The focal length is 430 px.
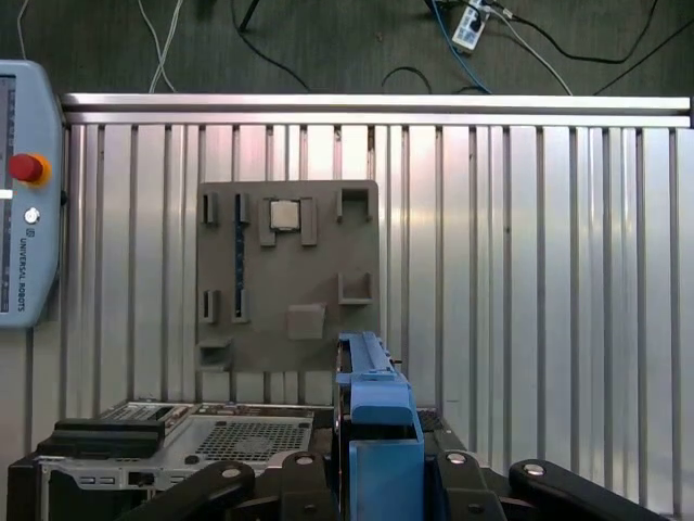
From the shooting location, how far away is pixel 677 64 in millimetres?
1381

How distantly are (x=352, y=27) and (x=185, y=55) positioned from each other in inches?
21.32

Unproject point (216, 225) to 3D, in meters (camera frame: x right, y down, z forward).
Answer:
(-0.147, -0.046, 0.494)

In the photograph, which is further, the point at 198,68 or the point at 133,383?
the point at 198,68

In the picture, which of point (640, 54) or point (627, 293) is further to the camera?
point (640, 54)

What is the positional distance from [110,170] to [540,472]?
0.539 m

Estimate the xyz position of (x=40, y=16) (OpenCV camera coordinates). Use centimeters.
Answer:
(-97.9, -80.0, 137.3)

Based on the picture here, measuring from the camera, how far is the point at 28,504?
321mm

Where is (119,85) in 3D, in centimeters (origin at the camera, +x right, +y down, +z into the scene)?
(-72.0, -57.7, 136.6)

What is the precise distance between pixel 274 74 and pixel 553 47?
2.958ft

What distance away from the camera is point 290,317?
0.355 m

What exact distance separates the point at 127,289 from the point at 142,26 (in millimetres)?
1242

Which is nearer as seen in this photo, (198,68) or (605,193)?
(605,193)

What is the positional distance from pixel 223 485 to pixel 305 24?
1.507 meters

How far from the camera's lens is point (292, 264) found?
0.493m

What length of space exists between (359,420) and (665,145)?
57.1 centimetres

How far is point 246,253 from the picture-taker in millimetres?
493

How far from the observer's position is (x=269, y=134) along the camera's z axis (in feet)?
1.684

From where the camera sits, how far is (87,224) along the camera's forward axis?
50.3cm

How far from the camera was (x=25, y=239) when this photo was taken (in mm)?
466

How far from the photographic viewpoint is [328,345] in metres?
0.493
